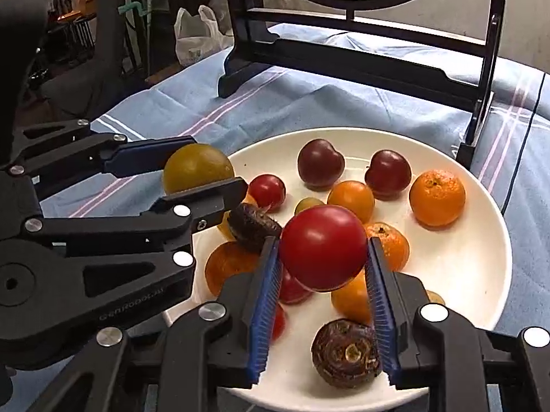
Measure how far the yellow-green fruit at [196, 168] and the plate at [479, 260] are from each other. Roughly 20.0 cm.
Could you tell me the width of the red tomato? Roughly 3.0 cm.
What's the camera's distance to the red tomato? Roughly 10.6 cm.
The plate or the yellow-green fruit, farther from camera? The plate.
